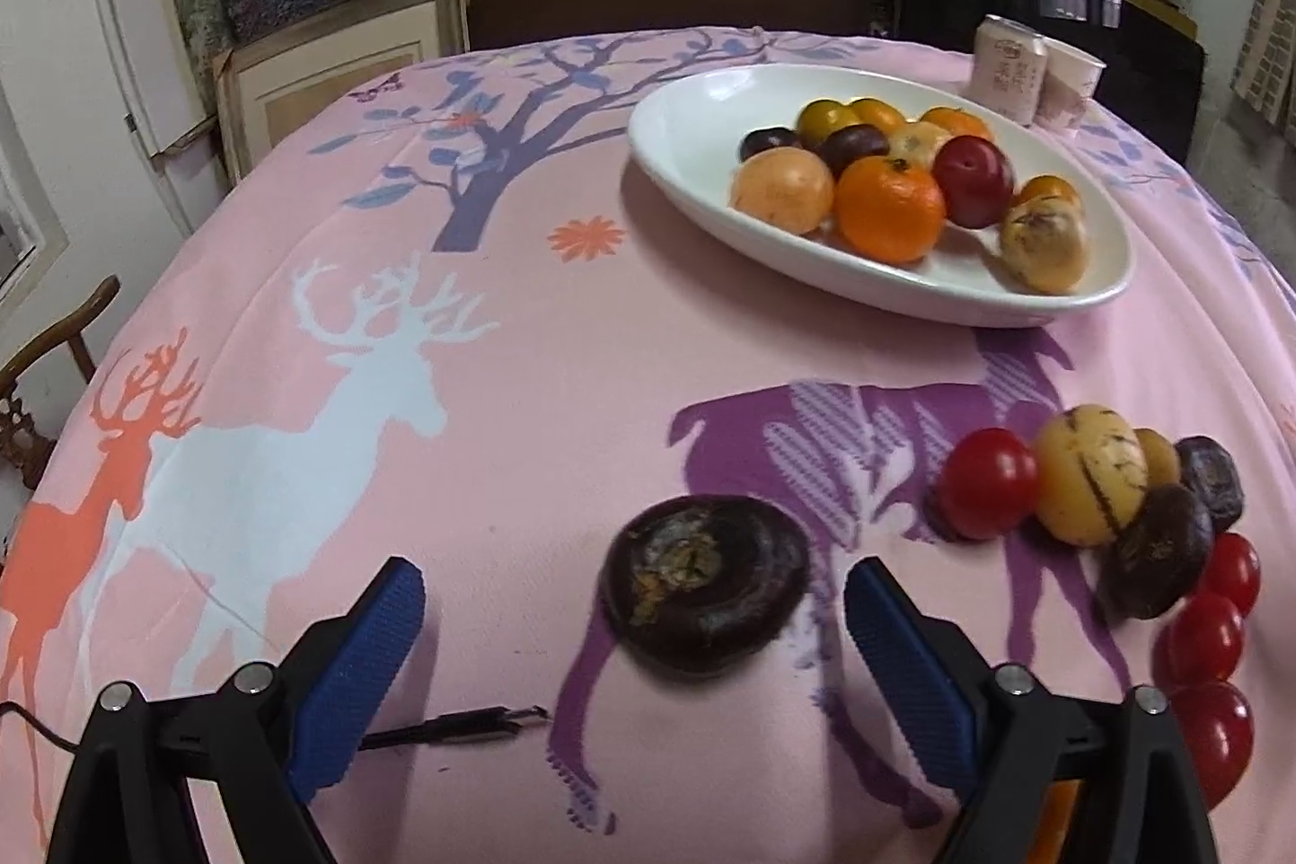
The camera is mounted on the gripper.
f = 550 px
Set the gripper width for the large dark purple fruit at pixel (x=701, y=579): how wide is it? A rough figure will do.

roughly 0.05m

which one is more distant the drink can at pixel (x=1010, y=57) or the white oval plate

the drink can

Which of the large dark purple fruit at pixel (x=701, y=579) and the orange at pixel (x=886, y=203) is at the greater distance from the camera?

the orange

